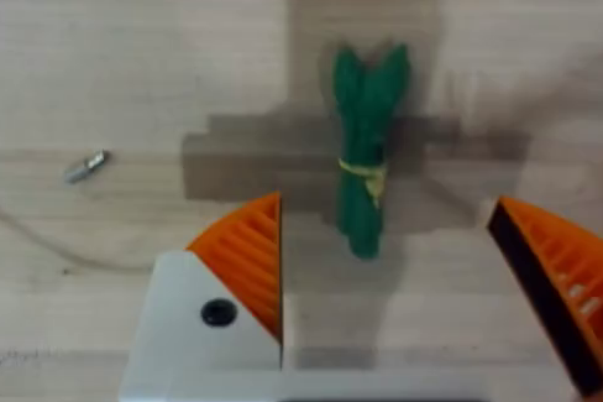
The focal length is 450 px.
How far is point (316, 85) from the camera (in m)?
0.209
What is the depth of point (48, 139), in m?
0.214
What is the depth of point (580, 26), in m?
0.203
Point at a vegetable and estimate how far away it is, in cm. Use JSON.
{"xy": [367, 144], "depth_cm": 20.8}
